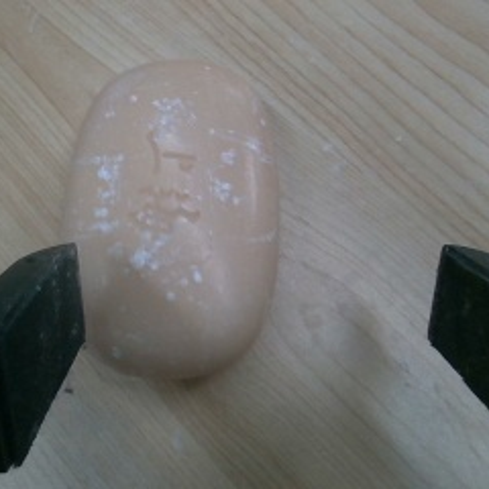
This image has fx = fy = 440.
- The soap bar — how wide is it in reality?
- ~55 mm
- I'm curious how long the soap bar is.
- ~86 mm
- How far away from the viewer does the soap bar sit?
- ~108 mm
